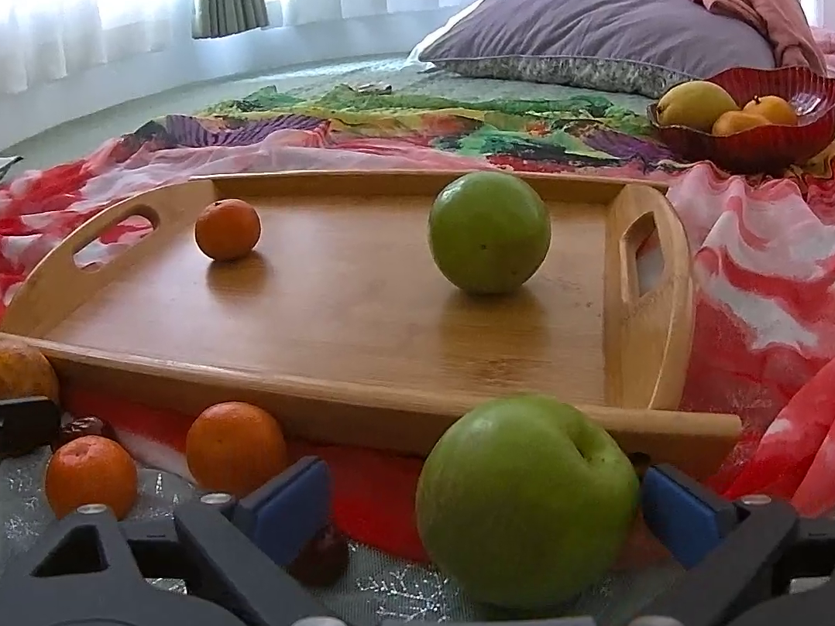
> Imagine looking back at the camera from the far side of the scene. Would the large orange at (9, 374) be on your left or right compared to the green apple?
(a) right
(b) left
(a)
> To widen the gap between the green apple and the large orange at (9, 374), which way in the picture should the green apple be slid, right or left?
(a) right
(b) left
(a)
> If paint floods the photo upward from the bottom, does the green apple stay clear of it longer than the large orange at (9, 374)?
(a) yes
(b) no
(a)
